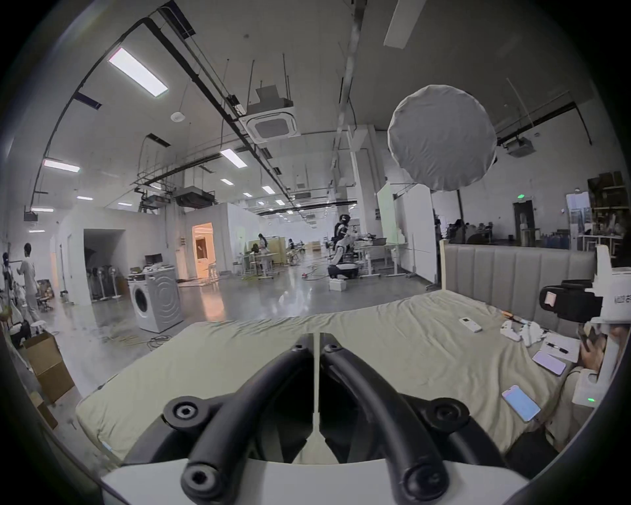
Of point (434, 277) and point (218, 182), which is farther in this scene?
point (218, 182)

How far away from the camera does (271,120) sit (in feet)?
9.186

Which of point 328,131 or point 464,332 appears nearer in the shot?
point 464,332

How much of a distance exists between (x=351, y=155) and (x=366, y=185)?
1.355 m

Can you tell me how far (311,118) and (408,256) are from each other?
5309 mm

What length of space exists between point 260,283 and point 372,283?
303.7cm

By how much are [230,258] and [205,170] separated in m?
3.945

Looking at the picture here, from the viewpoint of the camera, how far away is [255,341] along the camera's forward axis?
89.8cm

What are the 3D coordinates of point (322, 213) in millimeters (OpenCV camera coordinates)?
(267, -1672, 7809)

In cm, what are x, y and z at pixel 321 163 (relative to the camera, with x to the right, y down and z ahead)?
(24.4, -412.6, 794.6)

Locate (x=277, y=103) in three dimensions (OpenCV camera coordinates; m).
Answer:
(-0.669, -2.637, 2.562)

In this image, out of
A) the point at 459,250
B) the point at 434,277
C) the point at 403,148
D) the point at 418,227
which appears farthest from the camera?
the point at 418,227

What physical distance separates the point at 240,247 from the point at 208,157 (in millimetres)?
3959

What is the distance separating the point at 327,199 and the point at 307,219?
130.3 cm

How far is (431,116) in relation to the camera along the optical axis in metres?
0.872

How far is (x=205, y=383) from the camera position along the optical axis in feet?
1.720

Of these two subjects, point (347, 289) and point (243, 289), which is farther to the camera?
point (243, 289)

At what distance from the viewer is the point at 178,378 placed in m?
0.523

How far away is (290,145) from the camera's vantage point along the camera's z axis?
6.747 metres

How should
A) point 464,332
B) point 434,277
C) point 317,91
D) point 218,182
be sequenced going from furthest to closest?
point 218,182
point 317,91
point 434,277
point 464,332

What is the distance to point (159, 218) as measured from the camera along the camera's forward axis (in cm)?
586.7

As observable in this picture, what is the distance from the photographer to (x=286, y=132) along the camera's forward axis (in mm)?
3248

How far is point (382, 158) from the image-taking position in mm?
6157
